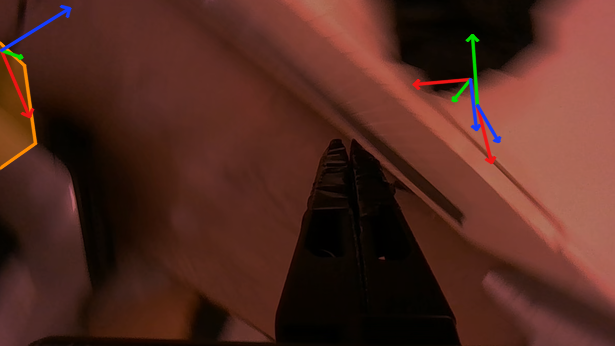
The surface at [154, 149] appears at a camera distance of 697 mm.
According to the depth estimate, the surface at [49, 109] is 654 mm from the camera.
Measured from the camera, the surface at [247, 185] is 726 mm away.
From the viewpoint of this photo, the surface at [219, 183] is 718 mm away.
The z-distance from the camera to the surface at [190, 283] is 716 mm.
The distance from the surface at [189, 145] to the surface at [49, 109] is 267 mm.
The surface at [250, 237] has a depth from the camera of 733 mm.
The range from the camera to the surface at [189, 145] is 710 mm.
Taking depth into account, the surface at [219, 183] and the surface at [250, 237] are 137 mm apart.
